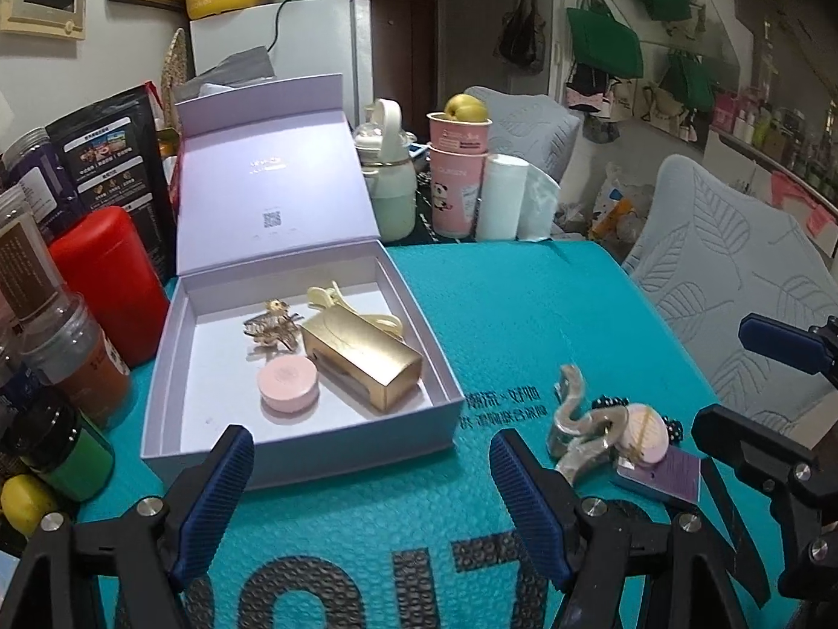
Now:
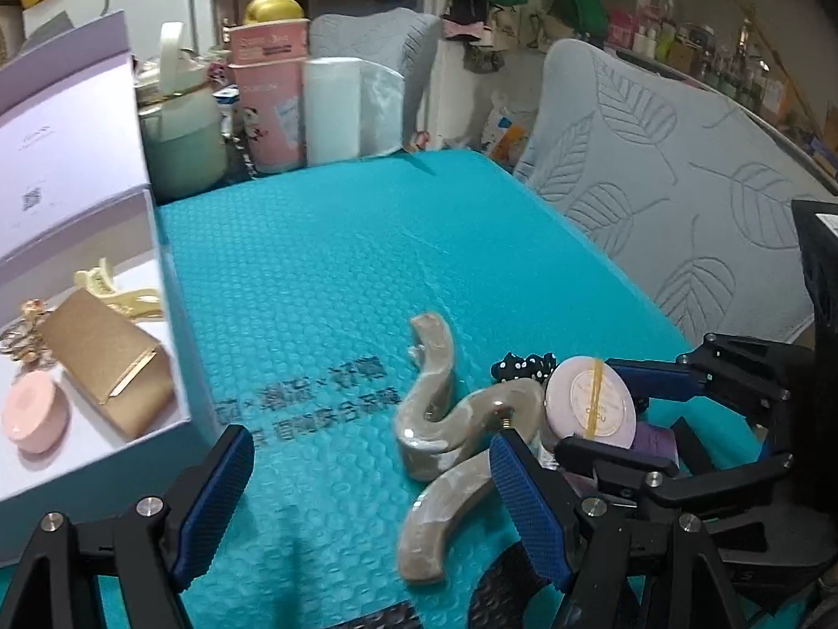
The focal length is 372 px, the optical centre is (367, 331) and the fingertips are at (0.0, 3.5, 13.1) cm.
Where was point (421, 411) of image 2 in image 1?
[567, 415]
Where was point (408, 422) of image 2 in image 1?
[561, 419]
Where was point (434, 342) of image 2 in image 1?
[574, 381]
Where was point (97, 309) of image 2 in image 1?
[360, 323]
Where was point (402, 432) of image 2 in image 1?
[558, 424]
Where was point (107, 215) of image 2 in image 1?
[344, 250]
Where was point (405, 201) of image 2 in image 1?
[552, 282]
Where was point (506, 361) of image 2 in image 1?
[601, 399]
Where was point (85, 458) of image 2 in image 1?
[345, 422]
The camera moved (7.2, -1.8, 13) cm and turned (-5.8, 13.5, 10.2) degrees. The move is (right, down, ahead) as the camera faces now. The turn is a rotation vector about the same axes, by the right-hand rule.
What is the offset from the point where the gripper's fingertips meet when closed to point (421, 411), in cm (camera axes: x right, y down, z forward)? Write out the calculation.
Match in image 1: (567, 415)
Lens distortion: too large to triangulate
Depth ≈ 14.4 cm
Right of the camera = (x - centre x) × depth / focal length = (421 - 367) × 14.4 / 372 = 2.1 cm
Down from the camera = (y - centre y) × depth / focal length = (411 - 331) × 14.4 / 372 = 3.1 cm
From the fingertips = (right, down, depth) - fingertips = (2.1, 3.1, 14.4) - (0.0, 3.5, 13.1) = (2.1, -0.4, 1.3) cm
Would closing now pinch that exact spot? maybe
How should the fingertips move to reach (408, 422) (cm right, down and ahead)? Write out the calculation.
Match in image 1: (561, 419)
Lens distortion: too large to triangulate
Depth ≈ 14.2 cm
Right of the camera = (x - centre x) × depth / focal length = (408 - 367) × 14.2 / 372 = 1.6 cm
Down from the camera = (y - centre y) × depth / focal length = (422 - 331) × 14.2 / 372 = 3.5 cm
From the fingertips = (right, down, depth) - fingertips = (1.6, 3.5, 14.2) - (0.0, 3.5, 13.1) = (1.6, 0.0, 1.1) cm
Would closing now pinch that exact spot? maybe
